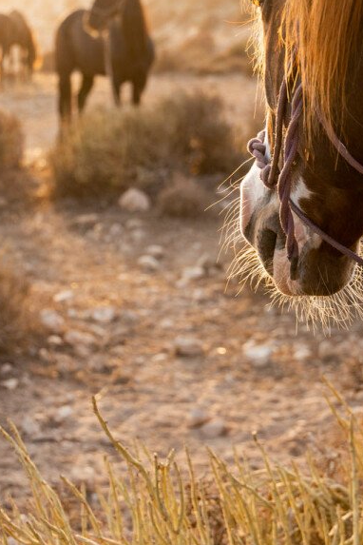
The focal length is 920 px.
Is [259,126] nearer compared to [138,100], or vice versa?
[259,126]

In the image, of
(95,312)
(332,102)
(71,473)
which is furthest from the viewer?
(95,312)

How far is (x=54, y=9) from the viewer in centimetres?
6967

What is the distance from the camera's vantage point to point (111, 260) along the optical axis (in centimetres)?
699

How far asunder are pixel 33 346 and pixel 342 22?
4125mm

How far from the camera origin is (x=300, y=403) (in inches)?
178

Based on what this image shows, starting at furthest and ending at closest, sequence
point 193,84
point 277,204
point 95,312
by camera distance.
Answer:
point 193,84 → point 95,312 → point 277,204

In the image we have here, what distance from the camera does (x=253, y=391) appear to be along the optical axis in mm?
4730

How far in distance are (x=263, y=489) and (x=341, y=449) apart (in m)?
0.31

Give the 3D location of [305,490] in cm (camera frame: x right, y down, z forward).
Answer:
(31, 54, 240)

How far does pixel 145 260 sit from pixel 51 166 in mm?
2359

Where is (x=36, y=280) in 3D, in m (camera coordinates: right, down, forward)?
(-1.00, 0.05, 6.46)

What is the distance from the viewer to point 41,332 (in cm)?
532

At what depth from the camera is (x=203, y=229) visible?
751 centimetres

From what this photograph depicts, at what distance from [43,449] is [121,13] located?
7735 millimetres

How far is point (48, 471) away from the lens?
3978mm

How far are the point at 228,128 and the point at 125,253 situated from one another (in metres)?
2.28

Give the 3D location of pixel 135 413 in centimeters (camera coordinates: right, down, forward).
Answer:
(-22, 67, 455)

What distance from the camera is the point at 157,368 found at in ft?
16.7

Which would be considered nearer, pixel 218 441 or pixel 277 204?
pixel 277 204

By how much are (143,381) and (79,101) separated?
328 inches

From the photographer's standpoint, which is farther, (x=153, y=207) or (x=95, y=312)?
(x=153, y=207)

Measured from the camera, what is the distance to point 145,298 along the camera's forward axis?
6186 mm
